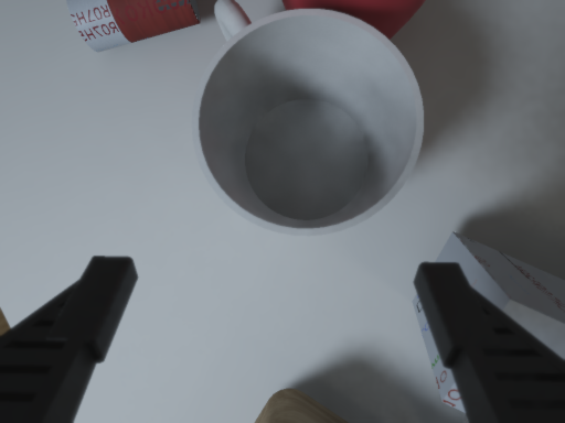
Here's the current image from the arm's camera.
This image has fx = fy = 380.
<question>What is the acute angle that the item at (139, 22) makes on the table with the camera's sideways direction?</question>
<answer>around 14°</answer>
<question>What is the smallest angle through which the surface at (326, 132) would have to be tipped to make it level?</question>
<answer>around 0°</answer>
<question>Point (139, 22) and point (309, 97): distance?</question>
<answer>around 0.10 m</answer>
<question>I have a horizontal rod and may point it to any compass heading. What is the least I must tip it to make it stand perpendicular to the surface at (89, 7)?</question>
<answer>around 72°</answer>
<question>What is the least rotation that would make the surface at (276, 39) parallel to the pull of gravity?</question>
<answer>around 2°</answer>
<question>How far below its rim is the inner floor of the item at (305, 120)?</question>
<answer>around 0.07 m</answer>
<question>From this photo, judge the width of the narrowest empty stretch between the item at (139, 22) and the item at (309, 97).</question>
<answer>around 0.03 m</answer>
